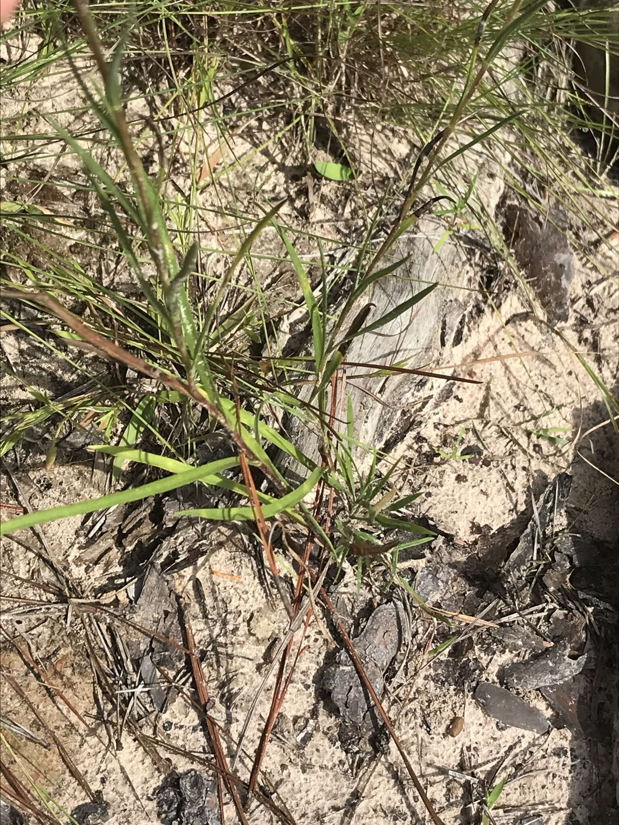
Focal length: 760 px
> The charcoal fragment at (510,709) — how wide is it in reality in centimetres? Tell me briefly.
roughly 1.2 cm
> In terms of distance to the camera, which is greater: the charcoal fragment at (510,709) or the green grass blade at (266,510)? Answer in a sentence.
The farther one is the charcoal fragment.
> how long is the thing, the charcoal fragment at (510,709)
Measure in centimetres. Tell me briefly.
Approximately 3.4 cm.
